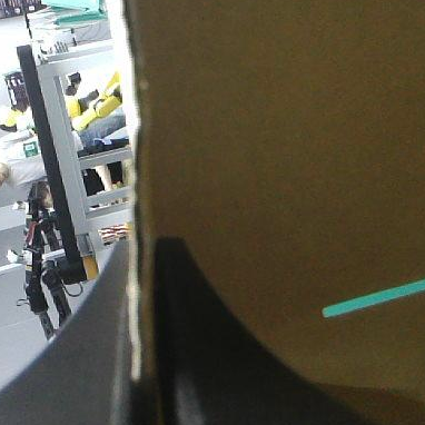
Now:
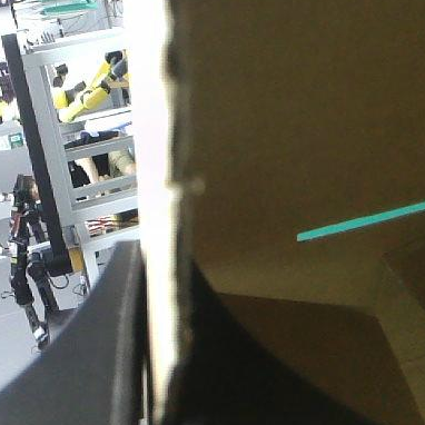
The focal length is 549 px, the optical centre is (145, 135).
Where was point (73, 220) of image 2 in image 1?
[87, 228]
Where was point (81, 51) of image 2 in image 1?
[94, 62]
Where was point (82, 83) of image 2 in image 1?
[95, 92]
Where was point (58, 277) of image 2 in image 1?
[72, 285]
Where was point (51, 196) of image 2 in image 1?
[65, 204]
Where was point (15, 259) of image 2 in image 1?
[29, 267]
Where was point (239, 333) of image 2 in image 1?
on the gripper
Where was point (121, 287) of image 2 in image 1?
on the gripper
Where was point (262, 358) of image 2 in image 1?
on the gripper
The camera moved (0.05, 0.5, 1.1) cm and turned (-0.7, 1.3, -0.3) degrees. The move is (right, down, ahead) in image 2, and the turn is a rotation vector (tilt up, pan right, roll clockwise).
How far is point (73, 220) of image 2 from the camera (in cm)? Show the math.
In image 1: (87, 228)
Lens distortion: small
Without the rotation = (87, 228) rotated by (0.7, -1.3, 0.3) degrees = (74, 221)
Parallax in x = 74 - 73 = 1 px, too small to triangulate
Depth ~ 190.7 cm
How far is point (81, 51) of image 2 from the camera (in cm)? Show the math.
In image 1: (94, 62)
Lens distortion: small
Without the rotation = (94, 62) rotated by (0.7, -1.3, 0.3) degrees = (82, 55)
Parallax in y = 55 - 51 = 4 px, too small to triangulate
Depth ~ 194.2 cm
